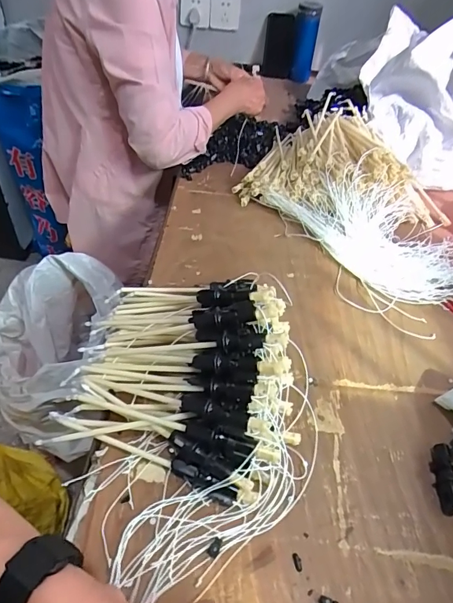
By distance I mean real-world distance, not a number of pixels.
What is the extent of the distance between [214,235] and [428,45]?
0.66 metres

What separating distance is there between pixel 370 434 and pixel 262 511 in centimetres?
15.1

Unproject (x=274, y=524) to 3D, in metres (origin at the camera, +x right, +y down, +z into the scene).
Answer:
(0.044, 0.203, 0.388)

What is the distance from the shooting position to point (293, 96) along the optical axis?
118.4 cm

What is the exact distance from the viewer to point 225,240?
27.04 inches

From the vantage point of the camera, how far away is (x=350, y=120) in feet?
2.77

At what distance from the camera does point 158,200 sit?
882 millimetres

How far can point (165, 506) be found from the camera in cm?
38.5

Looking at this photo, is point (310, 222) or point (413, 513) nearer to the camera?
point (413, 513)

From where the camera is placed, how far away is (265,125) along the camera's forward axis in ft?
3.16

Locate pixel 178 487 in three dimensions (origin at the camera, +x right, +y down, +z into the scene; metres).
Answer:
(-0.045, 0.175, 0.402)

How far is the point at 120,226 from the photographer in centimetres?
91.7

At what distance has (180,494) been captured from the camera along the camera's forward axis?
0.40 m

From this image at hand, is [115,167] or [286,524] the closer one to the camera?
[286,524]

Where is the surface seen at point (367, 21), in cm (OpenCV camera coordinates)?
(41.0, -81.6, 122.5)

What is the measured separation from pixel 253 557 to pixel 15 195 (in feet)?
4.51

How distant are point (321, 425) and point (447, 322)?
263 millimetres

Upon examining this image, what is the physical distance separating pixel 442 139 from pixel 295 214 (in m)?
0.35

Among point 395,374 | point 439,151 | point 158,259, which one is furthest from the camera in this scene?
point 439,151

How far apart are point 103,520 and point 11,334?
2.019 ft

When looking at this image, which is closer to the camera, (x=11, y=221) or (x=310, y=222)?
(x=310, y=222)

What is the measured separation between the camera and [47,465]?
0.79 meters

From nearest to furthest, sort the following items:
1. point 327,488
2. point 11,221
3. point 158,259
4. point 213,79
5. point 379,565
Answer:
point 379,565
point 327,488
point 158,259
point 213,79
point 11,221
